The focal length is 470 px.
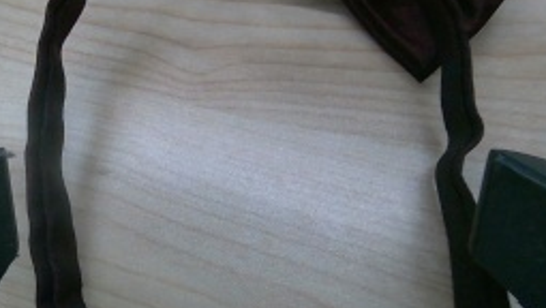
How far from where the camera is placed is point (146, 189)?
0.125m

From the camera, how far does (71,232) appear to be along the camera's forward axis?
4.73 inches

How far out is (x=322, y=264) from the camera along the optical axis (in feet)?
0.387

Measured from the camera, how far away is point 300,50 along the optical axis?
0.139 metres

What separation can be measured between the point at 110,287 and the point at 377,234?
6.9cm

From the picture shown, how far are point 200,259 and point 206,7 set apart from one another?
0.079 metres

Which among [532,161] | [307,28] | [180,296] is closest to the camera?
[532,161]

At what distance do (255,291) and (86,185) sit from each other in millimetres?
55

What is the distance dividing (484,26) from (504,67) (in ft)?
0.045

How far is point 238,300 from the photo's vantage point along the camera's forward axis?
11.5cm

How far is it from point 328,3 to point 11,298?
12.4 centimetres

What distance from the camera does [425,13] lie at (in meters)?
0.130

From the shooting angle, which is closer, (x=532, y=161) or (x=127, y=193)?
(x=532, y=161)

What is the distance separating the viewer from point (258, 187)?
0.409 feet

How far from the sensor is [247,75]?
13.6 centimetres

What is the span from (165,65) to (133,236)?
2.06 inches

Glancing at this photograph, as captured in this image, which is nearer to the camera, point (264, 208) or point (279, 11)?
point (264, 208)

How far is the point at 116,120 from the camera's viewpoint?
0.433 feet

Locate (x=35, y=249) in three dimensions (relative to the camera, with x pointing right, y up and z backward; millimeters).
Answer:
(-63, -26, -117)

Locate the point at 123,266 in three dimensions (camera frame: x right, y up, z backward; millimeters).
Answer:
(-39, -29, -118)

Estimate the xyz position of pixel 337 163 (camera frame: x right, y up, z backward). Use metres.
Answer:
(0.016, -0.002, -0.127)

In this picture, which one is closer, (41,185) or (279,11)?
(41,185)

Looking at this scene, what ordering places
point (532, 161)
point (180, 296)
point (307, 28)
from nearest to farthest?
point (532, 161) → point (180, 296) → point (307, 28)
